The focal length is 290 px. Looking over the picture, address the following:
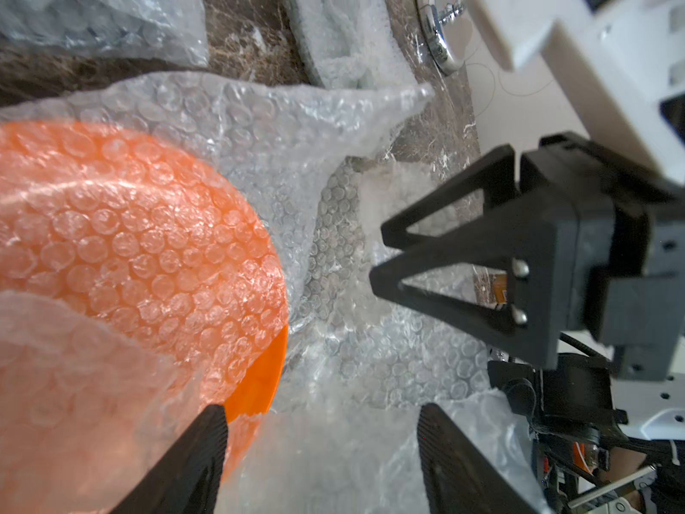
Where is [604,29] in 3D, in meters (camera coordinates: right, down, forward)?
(0.076, -0.062, 0.091)

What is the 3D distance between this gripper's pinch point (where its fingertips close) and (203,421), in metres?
0.04

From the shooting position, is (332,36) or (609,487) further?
(609,487)

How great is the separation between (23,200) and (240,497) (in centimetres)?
16.1

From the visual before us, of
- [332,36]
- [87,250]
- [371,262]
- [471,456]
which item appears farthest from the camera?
[371,262]

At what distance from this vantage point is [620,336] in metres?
0.10

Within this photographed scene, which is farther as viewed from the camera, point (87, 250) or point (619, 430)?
point (619, 430)

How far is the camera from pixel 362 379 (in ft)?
0.79

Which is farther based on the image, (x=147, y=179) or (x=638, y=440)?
(x=638, y=440)

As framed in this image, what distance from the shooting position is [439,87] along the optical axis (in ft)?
1.49

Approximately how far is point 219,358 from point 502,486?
122mm

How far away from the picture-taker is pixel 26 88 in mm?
99

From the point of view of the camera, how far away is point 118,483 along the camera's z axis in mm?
109

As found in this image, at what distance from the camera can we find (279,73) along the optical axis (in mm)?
200

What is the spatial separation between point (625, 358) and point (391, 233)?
112 mm

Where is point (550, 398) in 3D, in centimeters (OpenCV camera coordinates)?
(24.5, 15.7, 36.4)

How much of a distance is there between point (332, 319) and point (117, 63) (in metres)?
0.18

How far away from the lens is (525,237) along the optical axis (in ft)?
0.34

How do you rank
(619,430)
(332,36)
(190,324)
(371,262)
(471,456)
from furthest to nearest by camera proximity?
(619,430) → (371,262) → (332,36) → (190,324) → (471,456)

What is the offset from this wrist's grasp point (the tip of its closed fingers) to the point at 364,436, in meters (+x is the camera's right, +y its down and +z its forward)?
(0.025, 0.086, 0.142)

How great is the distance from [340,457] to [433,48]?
0.50m

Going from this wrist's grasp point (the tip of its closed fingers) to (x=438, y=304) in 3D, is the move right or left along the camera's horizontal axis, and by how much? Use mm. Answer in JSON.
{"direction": "right", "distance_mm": 52}

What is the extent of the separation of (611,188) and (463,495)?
10.6 centimetres

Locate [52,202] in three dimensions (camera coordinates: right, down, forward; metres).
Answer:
(-0.101, -0.018, 0.091)

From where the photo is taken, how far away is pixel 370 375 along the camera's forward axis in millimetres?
250

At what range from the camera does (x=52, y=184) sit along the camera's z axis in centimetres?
9.0

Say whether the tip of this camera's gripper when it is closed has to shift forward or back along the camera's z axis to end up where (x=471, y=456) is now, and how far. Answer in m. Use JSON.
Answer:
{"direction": "back", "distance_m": 0.022}
